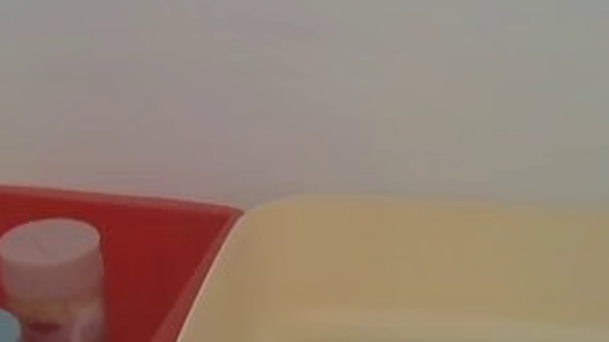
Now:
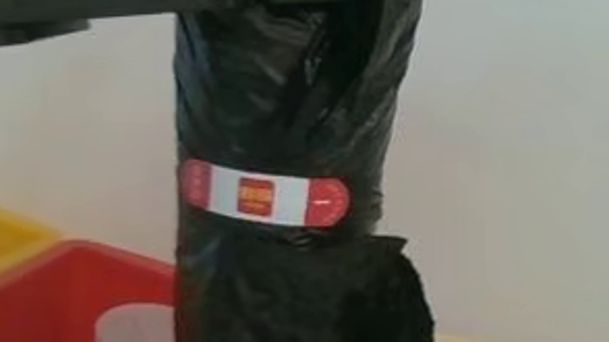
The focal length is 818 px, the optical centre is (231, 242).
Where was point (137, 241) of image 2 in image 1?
[31, 177]
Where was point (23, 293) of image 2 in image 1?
out of view
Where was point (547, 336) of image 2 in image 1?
[406, 179]
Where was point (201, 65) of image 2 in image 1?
moved
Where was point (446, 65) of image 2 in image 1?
out of view
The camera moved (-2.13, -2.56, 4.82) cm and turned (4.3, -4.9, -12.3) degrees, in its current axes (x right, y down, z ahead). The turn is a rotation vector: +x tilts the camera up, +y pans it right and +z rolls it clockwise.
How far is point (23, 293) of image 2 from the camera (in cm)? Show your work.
Same point in image 1: out of view, so can't triangulate
Depth by eye: about 41.6 cm
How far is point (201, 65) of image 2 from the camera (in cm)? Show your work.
Same point in image 1: it moved, so can't triangulate
Depth by eye: about 15.2 cm
